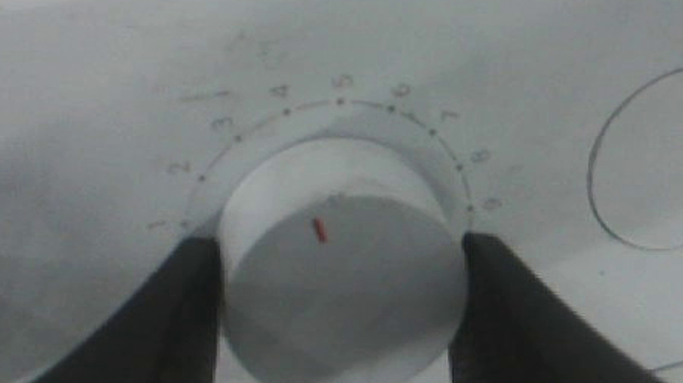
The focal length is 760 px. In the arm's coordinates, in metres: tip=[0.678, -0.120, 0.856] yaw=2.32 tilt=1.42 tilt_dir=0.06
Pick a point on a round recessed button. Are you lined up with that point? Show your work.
Round recessed button: at (682, 157)
Going straight down, the gripper lands at: (330, 291)
Gap right in the picture ≈ -0.009 m (measured in the arm's xy plane; from this camera angle, the point appears right of the landing spot)
Gap up in the picture ≈ -0.004 m
Picture right, in the arm's axes = (cos(yaw), sin(yaw)) = (cos(2.32), sin(2.32)) = (-0.681, 0.732)
Picture up, in the arm's axes = (-sin(yaw), cos(yaw)) = (-0.732, -0.681)
Move = gap right × picture right + gap up × picture up = -0.009 × (-0.681, 0.732) + (-0.004) × (-0.732, -0.681) = (0.009, -0.004) m
Goal = tip + move = (0.678, -0.120) + (0.009, -0.004) = (0.687, -0.124) m
Distance to move = √(0.009² + (-0.004)²) = 0.010 m
Lined up (within 0.02 m)? 0.010 < 0.02, so yes
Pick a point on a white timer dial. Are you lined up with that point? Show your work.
White timer dial: at (338, 269)
Going straight down, the gripper lands at: (330, 291)
Gap right in the picture ≈ -0.002 m
Gap up in the picture ≈ 0.015 m
Picture right, in the arm's axes = (cos(yaw), sin(yaw)) = (cos(2.32), sin(2.32)) = (-0.681, 0.732)
Picture up, in the arm's axes = (-sin(yaw), cos(yaw)) = (-0.732, -0.681)
Move = gap right × picture right + gap up × picture up = -0.002 × (-0.681, 0.732) + 0.015 × (-0.732, -0.681) = (-0.010, -0.012) m
Goal = tip + move = (0.678, -0.120) + (-0.010, -0.012) = (0.668, -0.132) m
Distance to move = √((-0.010)² + (-0.012)²) = 0.016 m
Lined up (within 0.02 m)? 0.016 < 0.02, so yes
